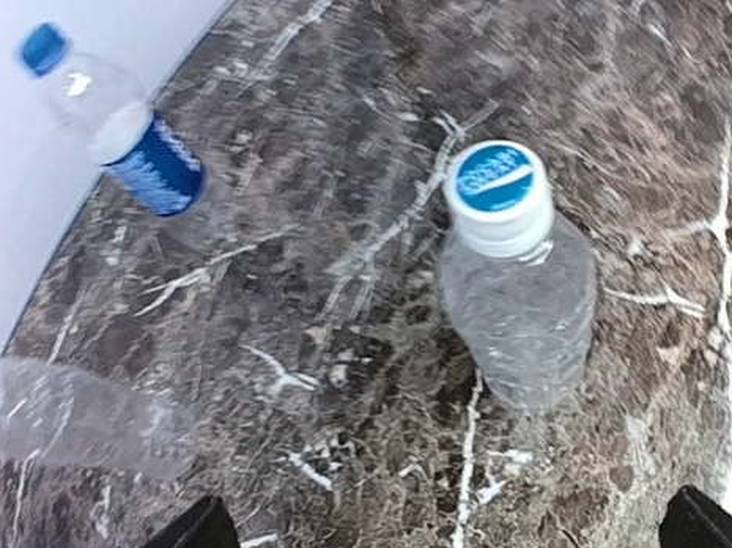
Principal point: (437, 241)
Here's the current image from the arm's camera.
(1) How is the unlabelled bottle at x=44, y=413 positioned relative to the gripper's fingertips? Answer with x, y, z in mm, where the camera axes are x right, y up, z backward.
Solution: (-207, -35, -127)
(2) Measured from the gripper fingertips, where does the glossy blue label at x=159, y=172 sit? Use mm and the camera axes x right, y up, z backward, and give x, y, z.
Solution: (-197, 102, -247)
